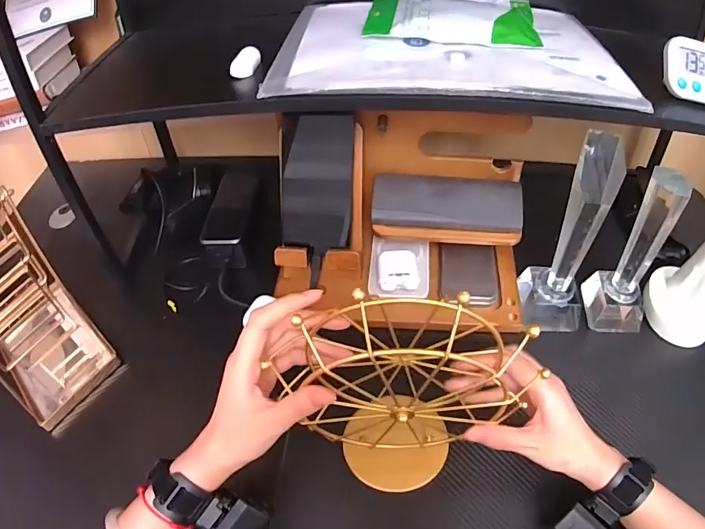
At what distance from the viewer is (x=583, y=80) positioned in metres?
0.34

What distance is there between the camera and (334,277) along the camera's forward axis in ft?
1.70

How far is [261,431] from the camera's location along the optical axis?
300mm

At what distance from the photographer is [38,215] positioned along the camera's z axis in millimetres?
647

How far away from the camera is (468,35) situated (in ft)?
1.30

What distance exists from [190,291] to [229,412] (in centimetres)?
25.2

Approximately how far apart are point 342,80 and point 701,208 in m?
0.63

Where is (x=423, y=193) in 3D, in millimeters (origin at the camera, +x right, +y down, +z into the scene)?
(75, -75, 488)

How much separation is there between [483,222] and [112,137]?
63.2 cm

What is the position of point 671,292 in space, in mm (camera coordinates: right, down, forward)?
(373, 34, 455)

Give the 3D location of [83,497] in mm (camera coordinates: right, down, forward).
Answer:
(-298, 257, 407)

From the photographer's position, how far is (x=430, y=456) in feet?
1.28

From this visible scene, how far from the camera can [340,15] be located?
0.45 m

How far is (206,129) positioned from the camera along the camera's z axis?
75.7 cm

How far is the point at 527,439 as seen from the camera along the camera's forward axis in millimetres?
323

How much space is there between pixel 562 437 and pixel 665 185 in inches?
9.81
